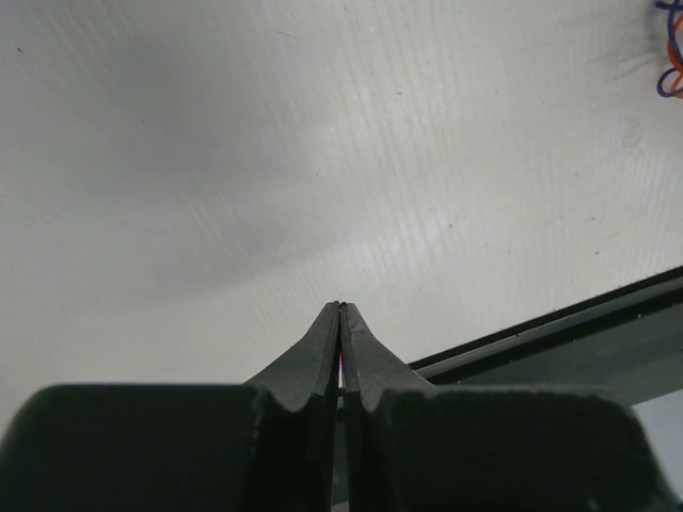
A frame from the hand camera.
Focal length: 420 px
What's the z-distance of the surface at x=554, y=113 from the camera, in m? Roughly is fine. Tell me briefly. The camera sees the surface at x=554, y=113 at a depth of 0.18 m.
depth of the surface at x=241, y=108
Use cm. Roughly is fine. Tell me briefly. The camera sees the surface at x=241, y=108 at a depth of 16 cm.
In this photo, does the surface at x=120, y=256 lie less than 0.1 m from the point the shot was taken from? No.
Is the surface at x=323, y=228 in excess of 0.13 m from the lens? Yes.
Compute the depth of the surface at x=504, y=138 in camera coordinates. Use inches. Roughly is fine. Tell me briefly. The surface at x=504, y=138 lies at roughly 7 in from the camera.
